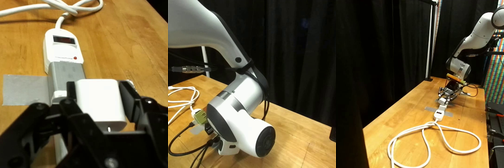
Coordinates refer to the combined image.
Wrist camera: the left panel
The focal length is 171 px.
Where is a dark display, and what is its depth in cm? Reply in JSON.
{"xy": [64, 40], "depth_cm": 24.0}
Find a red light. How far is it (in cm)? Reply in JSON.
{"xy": [75, 57], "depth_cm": 22.8}
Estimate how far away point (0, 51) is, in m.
0.24
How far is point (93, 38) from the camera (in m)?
0.33
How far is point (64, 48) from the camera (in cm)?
23.3
